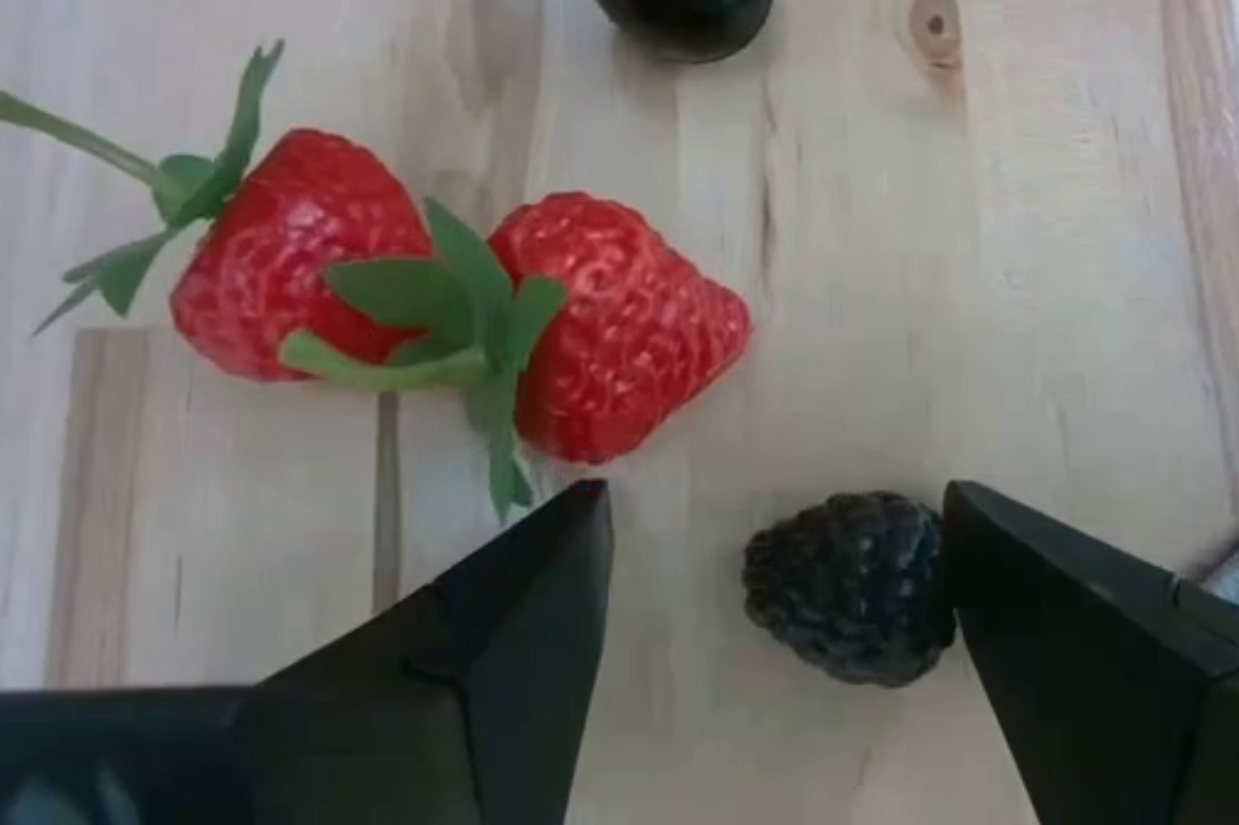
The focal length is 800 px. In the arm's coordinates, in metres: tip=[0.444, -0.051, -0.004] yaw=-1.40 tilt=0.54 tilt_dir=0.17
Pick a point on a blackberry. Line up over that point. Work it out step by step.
Blackberry: at (843, 582)
Spot straight below the gripper: (800, 515)
Gap right in the picture ≈ 0.005 m
Gap up in the picture ≈ -0.008 m
Picture right, in the arm's axes = (cos(yaw), sin(yaw)) = (cos(-1.40), sin(-1.40)) = (0.170, -0.985)
Picture up, in the arm's axes = (-sin(yaw), cos(yaw)) = (0.985, 0.170)
Move = gap right · picture right + gap up · picture up = 0.005 · (0.170, -0.985) + (-0.008) · (0.985, 0.170) = (-0.007, -0.006) m
New position = tip + move = (0.444, -0.051) + (-0.007, -0.006) = (0.437, -0.057) m
Length of the move = √((-0.007)² + (-0.006)²) = 0.009 m
Lined up before the move (within 0.02 m)? 0.009 < 0.02, so yes
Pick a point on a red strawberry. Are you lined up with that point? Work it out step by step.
Red strawberry: at (646, 336)
Spot straight below the gripper: (800, 515)
Gap right in the picture ≈ -0.019 m
Gap up in the picture ≈ 0.020 m
Picture right, in the arm's axes = (cos(yaw), sin(yaw)) = (cos(-1.40), sin(-1.40)) = (0.170, -0.985)
Picture up, in the arm's axes = (-sin(yaw), cos(yaw)) = (0.985, 0.170)
Move = gap right · picture right + gap up · picture up = -0.019 · (0.170, -0.985) + 0.020 · (0.985, 0.170) = (0.016, 0.022) m
New position = tip + move = (0.444, -0.051) + (0.016, 0.022) = (0.460, -0.029) m
Length of the move = √(0.016² + 0.022²) = 0.027 m
Lined up (within 0.02 m)? 0.027 ≥ 0.02, so no
